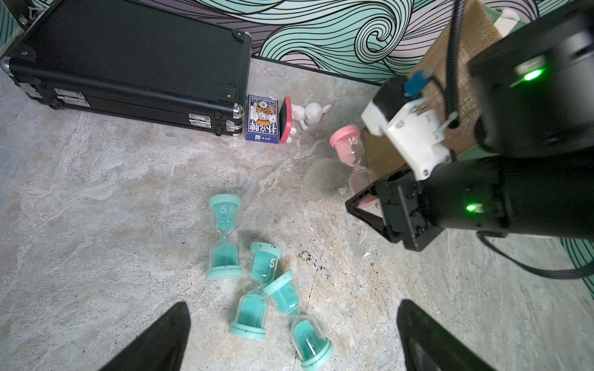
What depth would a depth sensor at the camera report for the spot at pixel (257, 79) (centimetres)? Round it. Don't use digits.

forty-five centimetres

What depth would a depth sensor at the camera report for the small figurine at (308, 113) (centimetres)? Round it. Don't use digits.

forty centimetres

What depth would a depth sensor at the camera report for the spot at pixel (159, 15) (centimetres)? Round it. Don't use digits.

thirty-six centimetres

